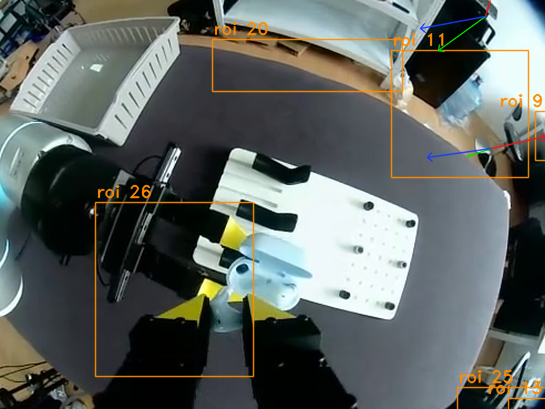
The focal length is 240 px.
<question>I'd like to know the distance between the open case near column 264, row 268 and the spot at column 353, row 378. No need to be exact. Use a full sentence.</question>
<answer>The open case near column 264, row 268 and the spot at column 353, row 378 are 28 centimetres apart.</answer>
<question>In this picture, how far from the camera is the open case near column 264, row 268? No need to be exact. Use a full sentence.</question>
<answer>The open case near column 264, row 268 has a depth from the camera of 14 centimetres.</answer>
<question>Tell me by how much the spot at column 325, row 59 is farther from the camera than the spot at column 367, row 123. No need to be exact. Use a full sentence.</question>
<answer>Subtracting the depth of the spot at column 367, row 123 from that of the spot at column 325, row 59 gives 94 centimetres.</answer>
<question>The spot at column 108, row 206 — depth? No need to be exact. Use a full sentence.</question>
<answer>From where the picture was taken, the spot at column 108, row 206 is about 13 centimetres away.</answer>
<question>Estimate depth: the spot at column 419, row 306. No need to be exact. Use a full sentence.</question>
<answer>In this image, the depth of the spot at column 419, row 306 is roughly 30 centimetres.</answer>
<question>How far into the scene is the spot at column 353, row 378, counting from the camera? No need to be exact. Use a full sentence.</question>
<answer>In this image, the depth of the spot at column 353, row 378 is roughly 27 centimetres.</answer>
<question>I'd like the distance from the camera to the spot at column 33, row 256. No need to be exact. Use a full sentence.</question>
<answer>From the viewpoint of this photo, the spot at column 33, row 256 is 24 centimetres away.</answer>
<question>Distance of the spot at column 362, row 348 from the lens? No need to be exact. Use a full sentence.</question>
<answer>The camera's distance to the spot at column 362, row 348 comes out to 28 centimetres.</answer>
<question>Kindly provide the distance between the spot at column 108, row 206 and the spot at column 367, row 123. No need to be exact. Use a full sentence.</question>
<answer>The straight-line distance between the spot at column 108, row 206 and the spot at column 367, row 123 is 37 centimetres.</answer>
